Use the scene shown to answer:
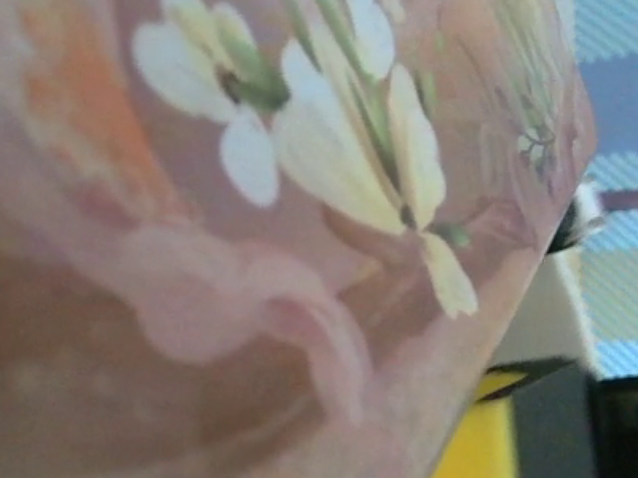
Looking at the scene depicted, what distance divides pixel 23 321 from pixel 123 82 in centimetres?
2.0

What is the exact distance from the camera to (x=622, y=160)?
0.623 meters

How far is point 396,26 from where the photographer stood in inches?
3.34

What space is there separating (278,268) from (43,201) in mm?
25

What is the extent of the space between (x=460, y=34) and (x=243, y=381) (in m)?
0.070

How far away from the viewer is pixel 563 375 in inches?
5.30

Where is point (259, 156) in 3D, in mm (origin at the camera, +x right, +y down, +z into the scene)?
(-6, -8, 61)

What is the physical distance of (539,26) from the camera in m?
0.136

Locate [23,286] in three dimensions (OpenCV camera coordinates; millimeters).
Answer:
(-20, 3, 40)

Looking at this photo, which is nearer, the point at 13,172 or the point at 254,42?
the point at 13,172

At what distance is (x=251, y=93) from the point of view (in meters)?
0.060

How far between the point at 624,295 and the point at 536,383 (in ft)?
1.848

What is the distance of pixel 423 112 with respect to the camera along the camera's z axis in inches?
3.54

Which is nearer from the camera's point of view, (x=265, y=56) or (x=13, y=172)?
(x=13, y=172)

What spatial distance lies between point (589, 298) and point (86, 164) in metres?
0.660

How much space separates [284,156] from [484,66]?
0.058 metres

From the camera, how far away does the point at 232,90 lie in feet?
0.190

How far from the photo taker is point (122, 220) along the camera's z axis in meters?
0.047

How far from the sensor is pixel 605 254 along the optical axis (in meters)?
0.633

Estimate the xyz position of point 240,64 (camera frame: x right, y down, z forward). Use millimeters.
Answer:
(-7, -16, 59)
